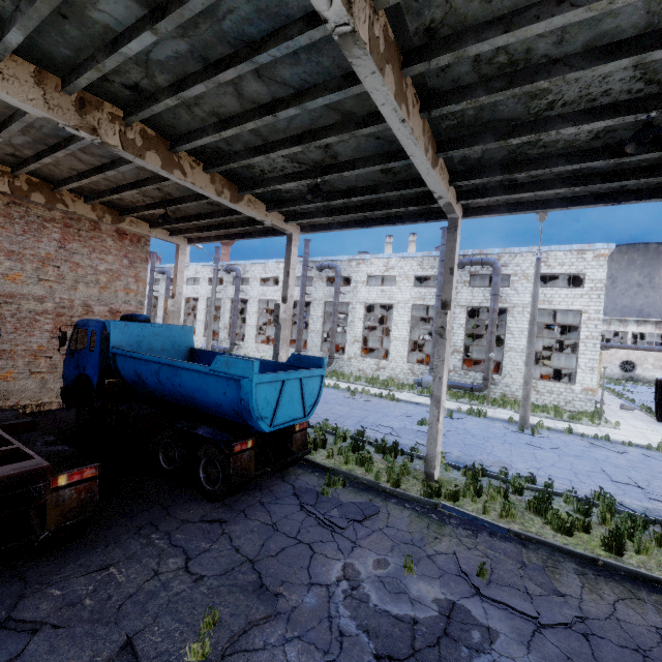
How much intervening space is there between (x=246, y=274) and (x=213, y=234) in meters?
24.2

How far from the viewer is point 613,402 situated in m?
28.2

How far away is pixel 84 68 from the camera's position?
5844mm

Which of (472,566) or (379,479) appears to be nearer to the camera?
(472,566)

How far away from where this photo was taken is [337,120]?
22.5 ft

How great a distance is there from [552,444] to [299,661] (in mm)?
14236

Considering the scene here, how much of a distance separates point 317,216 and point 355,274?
20.6 m

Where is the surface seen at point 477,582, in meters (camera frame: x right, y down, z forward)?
(2.45, 4.21, 5.53)

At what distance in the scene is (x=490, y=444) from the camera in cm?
1343

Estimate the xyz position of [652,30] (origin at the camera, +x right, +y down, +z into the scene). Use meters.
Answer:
(4.26, -3.98, 4.39)

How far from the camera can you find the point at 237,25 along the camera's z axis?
4988 millimetres

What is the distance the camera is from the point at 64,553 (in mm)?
5430

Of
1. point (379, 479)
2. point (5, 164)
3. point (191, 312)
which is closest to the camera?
point (379, 479)

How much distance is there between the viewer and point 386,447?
11.2 meters

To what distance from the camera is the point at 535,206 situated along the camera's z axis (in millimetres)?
8930

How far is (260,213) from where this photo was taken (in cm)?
1106

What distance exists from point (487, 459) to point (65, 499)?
11584 mm

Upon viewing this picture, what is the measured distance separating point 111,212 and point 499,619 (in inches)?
670

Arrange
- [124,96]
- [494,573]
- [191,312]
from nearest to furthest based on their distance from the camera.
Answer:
[494,573], [124,96], [191,312]

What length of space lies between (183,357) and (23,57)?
8.20 metres

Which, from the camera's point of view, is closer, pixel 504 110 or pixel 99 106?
pixel 504 110

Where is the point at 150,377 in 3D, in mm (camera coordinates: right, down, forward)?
(-4857, 1239, 8906)

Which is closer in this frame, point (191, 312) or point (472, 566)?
point (472, 566)
